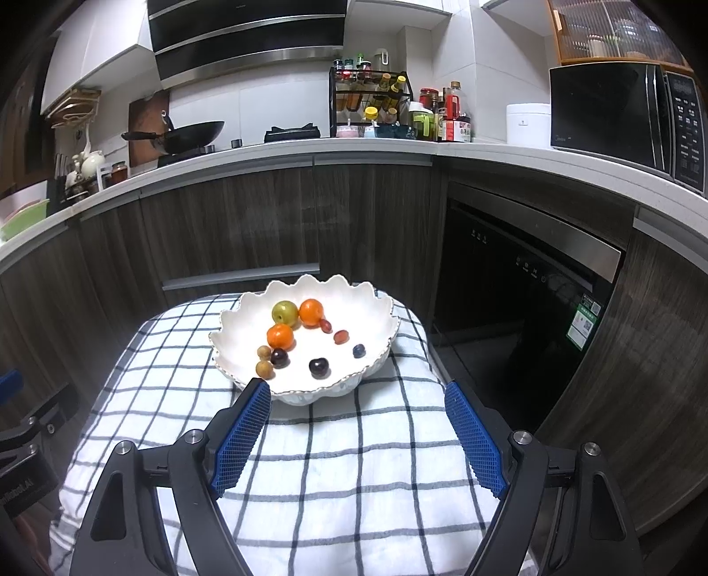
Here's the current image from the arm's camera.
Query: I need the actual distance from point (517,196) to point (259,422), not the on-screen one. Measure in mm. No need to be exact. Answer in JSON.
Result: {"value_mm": 564}
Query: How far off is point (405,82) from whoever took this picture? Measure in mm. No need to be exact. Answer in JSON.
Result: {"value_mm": 829}
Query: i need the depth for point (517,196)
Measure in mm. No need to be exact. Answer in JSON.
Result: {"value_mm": 445}
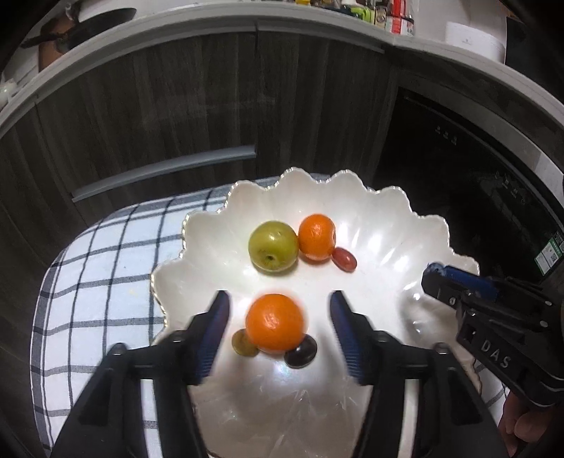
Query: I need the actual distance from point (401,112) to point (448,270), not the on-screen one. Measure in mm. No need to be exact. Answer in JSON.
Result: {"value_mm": 545}
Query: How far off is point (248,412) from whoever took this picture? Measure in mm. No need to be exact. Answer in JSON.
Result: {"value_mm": 124}
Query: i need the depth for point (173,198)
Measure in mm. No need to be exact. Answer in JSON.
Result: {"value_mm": 299}
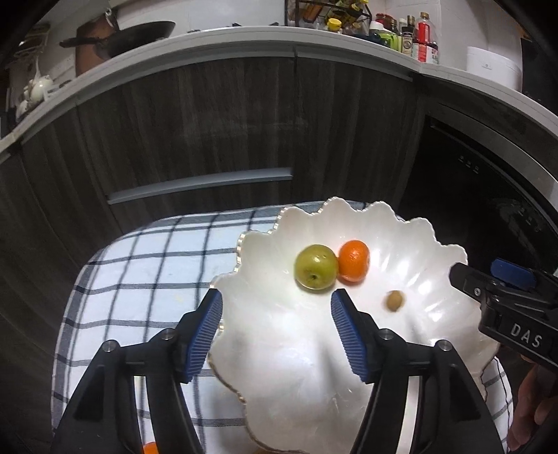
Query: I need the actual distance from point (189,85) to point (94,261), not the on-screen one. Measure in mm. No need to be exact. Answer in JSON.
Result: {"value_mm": 413}
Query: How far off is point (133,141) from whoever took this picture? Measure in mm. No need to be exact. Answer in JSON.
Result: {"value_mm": 424}
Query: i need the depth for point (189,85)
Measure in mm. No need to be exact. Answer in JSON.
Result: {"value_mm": 370}
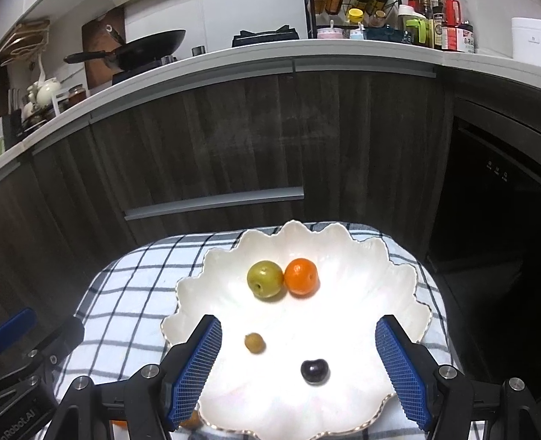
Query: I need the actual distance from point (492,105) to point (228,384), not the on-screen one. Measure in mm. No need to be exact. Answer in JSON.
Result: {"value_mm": 650}
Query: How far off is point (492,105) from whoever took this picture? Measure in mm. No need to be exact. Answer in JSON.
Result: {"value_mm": 352}
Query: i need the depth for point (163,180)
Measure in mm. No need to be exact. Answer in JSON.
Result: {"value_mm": 706}
